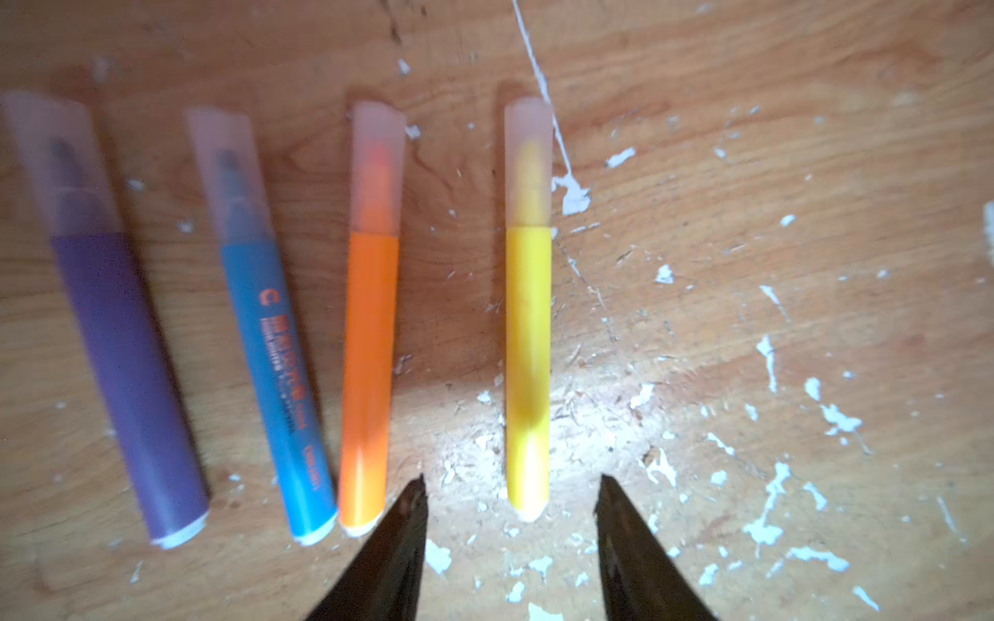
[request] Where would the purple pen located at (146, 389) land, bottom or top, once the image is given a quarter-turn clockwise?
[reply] top
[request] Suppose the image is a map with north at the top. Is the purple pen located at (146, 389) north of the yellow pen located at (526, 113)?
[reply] no
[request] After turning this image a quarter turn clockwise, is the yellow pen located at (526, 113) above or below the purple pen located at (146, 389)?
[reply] below
